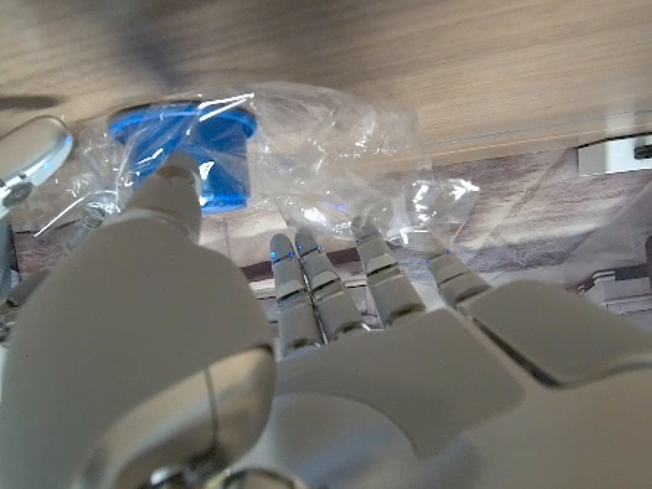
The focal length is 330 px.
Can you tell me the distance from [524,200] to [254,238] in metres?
0.506

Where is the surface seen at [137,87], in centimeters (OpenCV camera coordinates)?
(-7.9, -6.0, 13.0)

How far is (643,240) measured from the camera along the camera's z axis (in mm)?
595

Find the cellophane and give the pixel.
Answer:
(338, 138)

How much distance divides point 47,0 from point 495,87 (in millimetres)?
211

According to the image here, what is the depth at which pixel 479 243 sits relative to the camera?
24.04 inches

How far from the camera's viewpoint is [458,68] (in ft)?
0.541

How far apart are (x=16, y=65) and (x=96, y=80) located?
23 millimetres

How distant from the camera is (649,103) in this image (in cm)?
31.2

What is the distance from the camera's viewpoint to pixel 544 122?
0.339 m

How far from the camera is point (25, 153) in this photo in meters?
0.126

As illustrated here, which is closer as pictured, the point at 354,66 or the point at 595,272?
the point at 354,66

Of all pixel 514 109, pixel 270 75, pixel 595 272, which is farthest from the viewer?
pixel 595 272

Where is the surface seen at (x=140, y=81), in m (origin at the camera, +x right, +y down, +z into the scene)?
(-0.075, -0.060, 0.126)

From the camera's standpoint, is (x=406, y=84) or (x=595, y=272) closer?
(x=406, y=84)

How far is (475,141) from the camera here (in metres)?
0.398

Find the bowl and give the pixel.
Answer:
[185,143]

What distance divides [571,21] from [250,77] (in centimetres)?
12.5

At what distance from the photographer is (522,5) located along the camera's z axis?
11.7 centimetres
